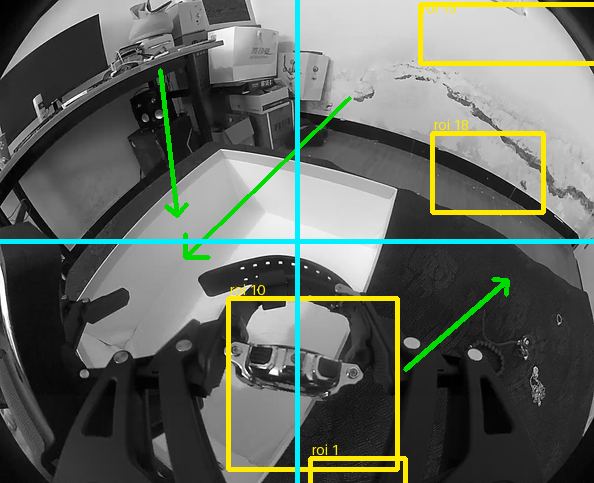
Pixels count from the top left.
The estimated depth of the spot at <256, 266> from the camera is 11.6 centimetres.
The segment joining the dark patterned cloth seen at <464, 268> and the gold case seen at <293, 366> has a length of 32.2 centimetres.
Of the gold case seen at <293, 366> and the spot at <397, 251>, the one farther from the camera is the spot at <397, 251>.
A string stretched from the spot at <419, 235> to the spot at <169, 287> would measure 37.4 centimetres.
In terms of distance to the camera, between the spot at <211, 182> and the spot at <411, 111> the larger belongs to the spot at <411, 111>.
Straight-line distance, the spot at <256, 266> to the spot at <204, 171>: 22.3 centimetres.
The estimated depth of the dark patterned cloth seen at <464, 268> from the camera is 27.3 centimetres.
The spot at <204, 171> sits 28.0 centimetres from the camera.
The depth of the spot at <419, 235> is 31.5 centimetres.
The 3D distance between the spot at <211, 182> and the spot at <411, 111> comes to 137.6 centimetres.
